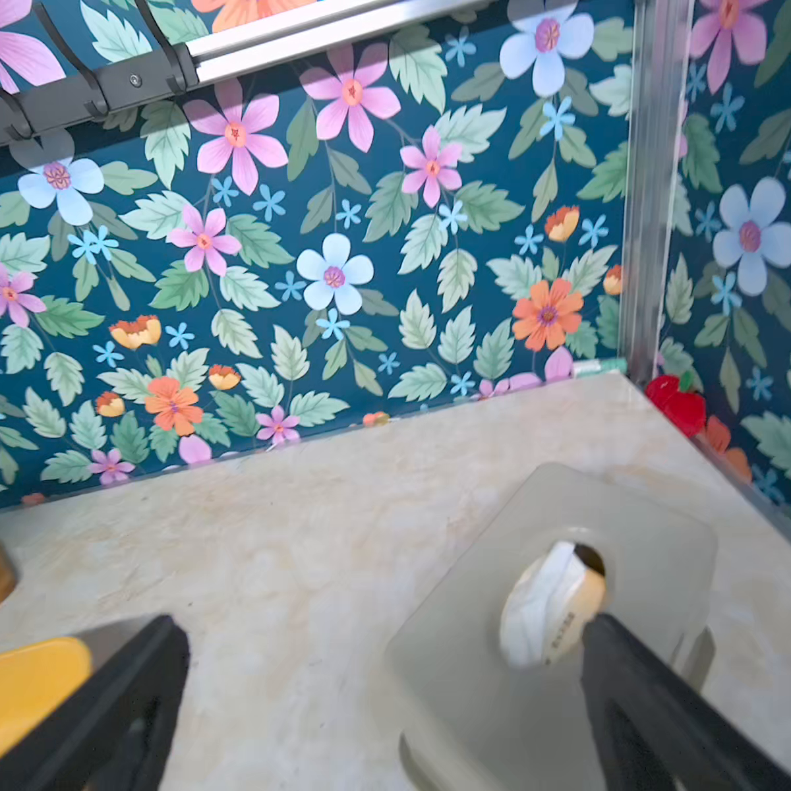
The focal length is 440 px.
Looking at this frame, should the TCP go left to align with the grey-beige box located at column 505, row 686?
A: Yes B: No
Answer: B
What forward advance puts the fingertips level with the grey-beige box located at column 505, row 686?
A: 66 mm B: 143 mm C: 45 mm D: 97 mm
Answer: A
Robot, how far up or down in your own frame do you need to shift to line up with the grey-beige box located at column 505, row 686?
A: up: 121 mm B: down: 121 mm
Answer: B
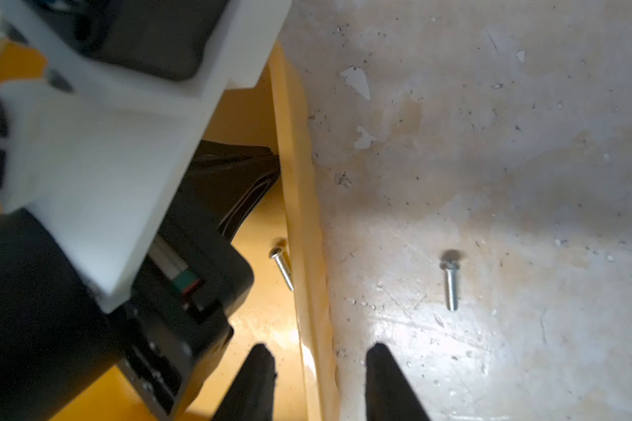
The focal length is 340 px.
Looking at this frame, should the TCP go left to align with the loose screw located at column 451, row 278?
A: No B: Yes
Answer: A
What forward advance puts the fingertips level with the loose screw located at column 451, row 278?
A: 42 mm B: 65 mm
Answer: B
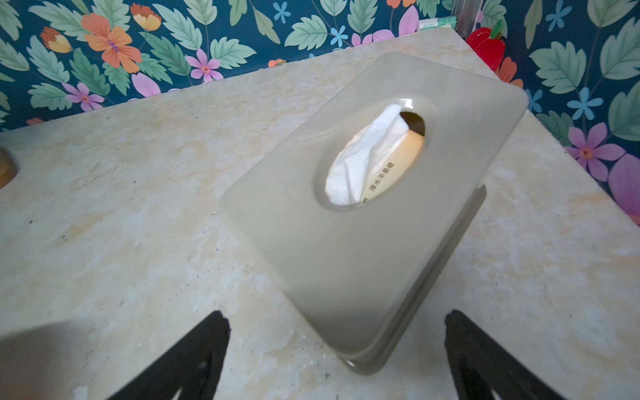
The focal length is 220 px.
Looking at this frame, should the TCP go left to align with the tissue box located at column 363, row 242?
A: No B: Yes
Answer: A
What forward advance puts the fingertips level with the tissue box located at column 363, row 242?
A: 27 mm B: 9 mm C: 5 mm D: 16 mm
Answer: A
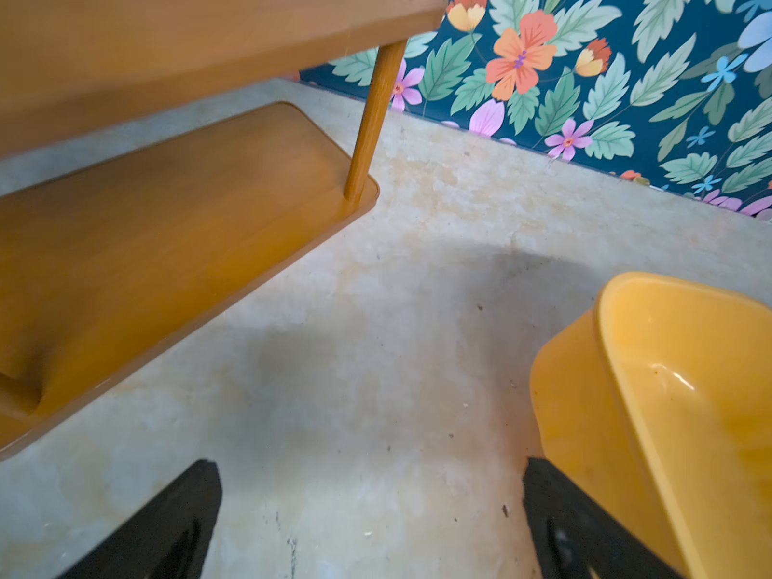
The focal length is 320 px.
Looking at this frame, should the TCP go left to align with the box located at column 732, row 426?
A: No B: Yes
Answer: A
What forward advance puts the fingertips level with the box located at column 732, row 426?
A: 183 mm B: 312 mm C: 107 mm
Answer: C
